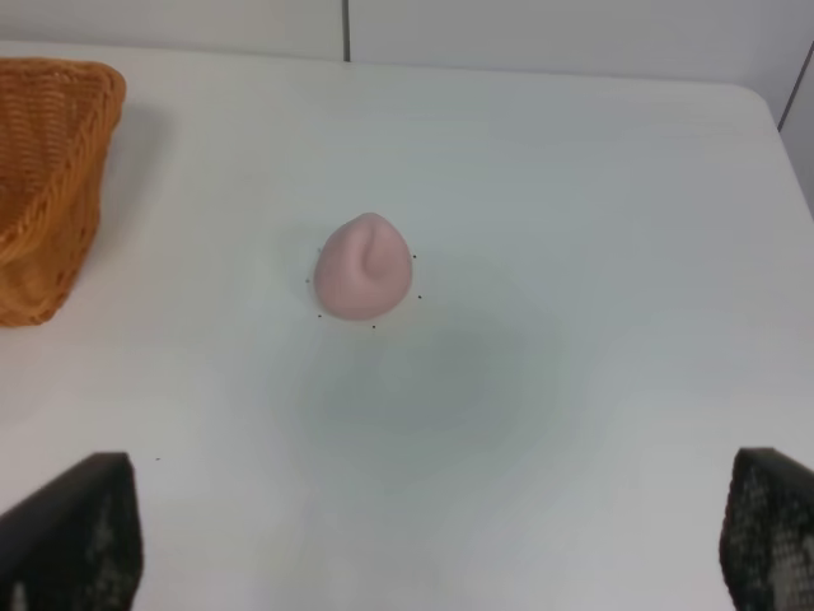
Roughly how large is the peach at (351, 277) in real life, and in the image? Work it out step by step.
Real size ~ 6.6 cm
Edges: (318, 299), (405, 242)
Size in the image = sqrt((405 - 318)**2 + (299 - 242)**2) = 104 px
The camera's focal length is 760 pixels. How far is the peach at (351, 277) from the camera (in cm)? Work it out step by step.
Depth = focal length * real size / size in the image = 760 * 6.6 / 104 = 48.2 cm
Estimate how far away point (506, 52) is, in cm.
67.5
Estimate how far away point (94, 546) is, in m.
0.100
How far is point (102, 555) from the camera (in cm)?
10.1
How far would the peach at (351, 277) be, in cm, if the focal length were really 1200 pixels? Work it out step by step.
Depth = focal length * real size / size in the image = 1200 * 6.6 / 104 = 76.2 cm
